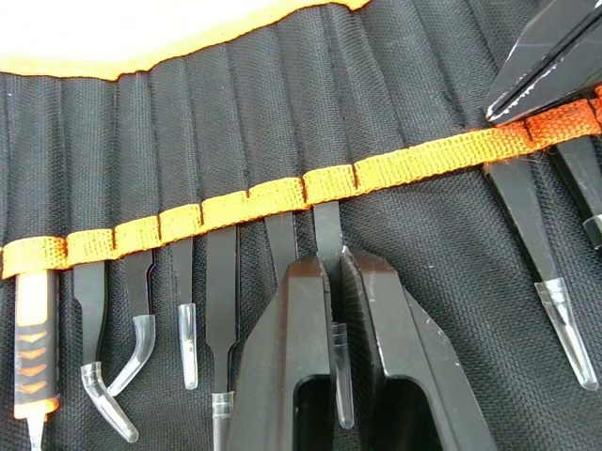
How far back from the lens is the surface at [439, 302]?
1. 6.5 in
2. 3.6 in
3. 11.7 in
2
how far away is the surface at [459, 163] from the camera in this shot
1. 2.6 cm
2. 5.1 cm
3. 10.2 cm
3
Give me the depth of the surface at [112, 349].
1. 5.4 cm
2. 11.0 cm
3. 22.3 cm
2
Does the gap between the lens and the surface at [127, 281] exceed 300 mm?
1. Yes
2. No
2
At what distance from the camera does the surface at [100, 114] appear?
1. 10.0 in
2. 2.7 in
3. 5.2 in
3
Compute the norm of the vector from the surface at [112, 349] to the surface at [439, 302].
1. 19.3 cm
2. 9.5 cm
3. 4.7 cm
2
